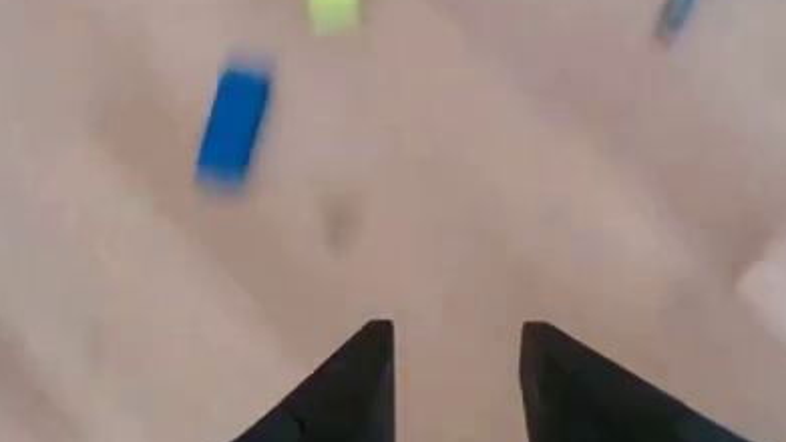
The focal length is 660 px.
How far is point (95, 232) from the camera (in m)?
0.294
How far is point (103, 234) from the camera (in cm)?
29.2
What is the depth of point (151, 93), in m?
0.287
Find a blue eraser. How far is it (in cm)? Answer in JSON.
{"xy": [238, 109], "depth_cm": 27.3}
